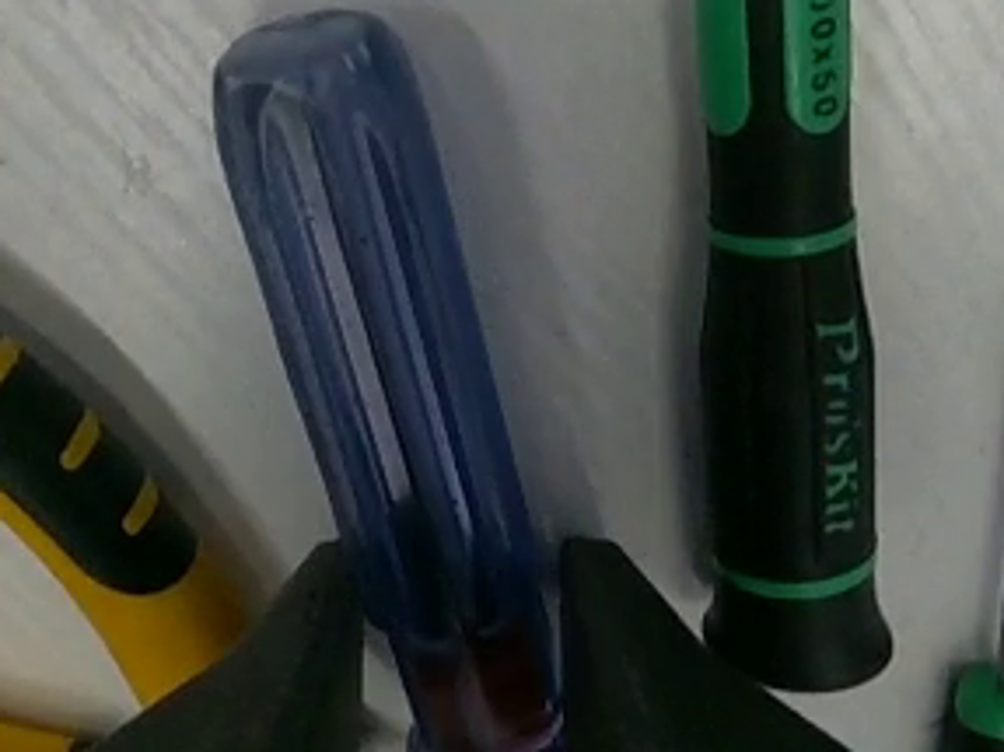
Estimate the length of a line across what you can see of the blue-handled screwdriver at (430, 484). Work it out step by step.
Real span ≈ 1.8 cm
Endpoints: (335, 512), (513, 461)
Span in the image = sqrt((513 - 335)^2 + (512 - 461)^2) = 185 px
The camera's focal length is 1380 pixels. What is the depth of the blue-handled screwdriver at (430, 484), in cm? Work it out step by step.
Depth = focal length * real span / span in the image = 1380 * 1.8 / 185 = 13.4 cm
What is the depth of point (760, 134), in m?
0.116
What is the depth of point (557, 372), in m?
0.139
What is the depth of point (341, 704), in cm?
12.0
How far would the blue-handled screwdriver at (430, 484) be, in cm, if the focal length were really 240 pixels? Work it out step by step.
Depth = focal length * real span / span in the image = 240 * 1.8 / 185 = 2.3 cm
